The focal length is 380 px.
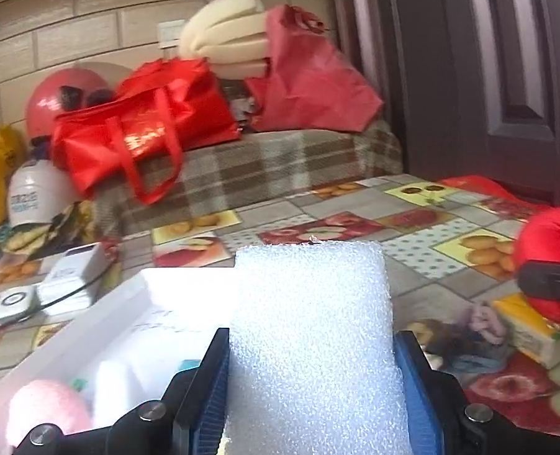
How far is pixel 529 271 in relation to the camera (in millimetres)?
155

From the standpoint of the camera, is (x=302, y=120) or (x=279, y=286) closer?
(x=279, y=286)

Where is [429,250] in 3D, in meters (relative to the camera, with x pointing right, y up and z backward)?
(0.179, -0.026, -0.434)

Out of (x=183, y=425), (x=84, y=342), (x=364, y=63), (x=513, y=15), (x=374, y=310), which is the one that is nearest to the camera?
(x=183, y=425)

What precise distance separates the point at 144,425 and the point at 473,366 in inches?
8.82

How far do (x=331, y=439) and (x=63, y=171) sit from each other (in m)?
0.916

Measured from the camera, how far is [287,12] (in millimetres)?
792

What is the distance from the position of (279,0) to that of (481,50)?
64.9cm

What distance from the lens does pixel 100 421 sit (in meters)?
0.161

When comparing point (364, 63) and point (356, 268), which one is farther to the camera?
point (364, 63)

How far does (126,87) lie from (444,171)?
0.833m

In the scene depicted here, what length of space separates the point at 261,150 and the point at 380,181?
266 millimetres

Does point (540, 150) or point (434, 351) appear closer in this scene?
point (434, 351)

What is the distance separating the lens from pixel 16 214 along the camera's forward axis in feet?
2.514

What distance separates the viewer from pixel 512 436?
59 mm

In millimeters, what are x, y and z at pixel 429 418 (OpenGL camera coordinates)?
(32, -42, -72)

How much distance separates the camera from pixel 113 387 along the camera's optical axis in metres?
0.183

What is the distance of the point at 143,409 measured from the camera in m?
0.075

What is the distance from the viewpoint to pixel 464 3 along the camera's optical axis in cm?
78.8

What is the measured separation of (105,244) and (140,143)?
0.725ft

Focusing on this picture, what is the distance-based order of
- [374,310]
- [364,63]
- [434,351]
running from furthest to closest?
[364,63] → [434,351] → [374,310]

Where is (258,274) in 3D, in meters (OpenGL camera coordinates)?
(-0.007, -0.015, -0.124)

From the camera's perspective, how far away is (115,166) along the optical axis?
72.1 centimetres
